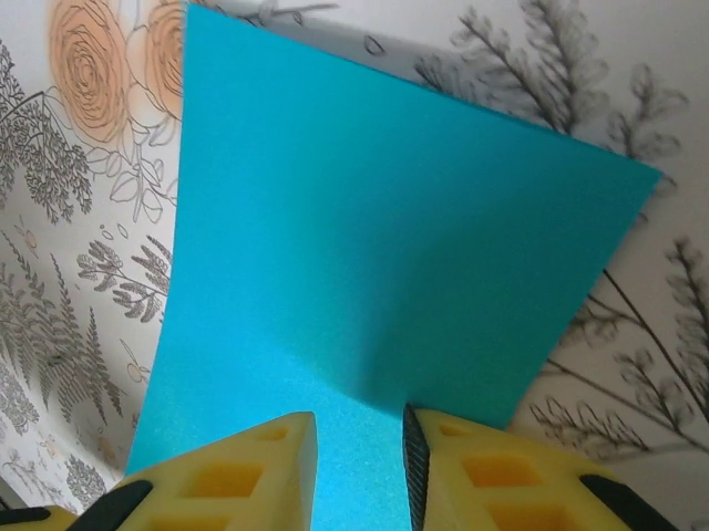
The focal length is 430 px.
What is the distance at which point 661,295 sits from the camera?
0.063m

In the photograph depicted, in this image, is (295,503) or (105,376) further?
(105,376)

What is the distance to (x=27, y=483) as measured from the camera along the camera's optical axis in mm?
303

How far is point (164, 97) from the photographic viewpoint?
10.8 cm

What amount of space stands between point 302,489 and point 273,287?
0.152ft

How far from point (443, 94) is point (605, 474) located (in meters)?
0.064

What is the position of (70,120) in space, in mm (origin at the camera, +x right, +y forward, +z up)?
(-91, 135, 46)

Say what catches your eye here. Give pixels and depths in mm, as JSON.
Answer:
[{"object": "sheet", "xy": [377, 245], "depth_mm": 85}]

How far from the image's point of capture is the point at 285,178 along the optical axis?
0.092 meters

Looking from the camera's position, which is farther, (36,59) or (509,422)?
(36,59)

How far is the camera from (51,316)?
18.9 cm

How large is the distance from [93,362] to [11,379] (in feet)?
0.392

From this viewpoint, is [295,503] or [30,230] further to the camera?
[30,230]

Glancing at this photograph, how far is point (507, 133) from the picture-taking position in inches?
2.65

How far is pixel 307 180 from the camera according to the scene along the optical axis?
0.293 ft

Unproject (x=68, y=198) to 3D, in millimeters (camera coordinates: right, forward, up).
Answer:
(-101, 150, 23)

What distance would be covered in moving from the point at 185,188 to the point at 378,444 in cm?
7.9

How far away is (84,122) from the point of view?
13.0cm
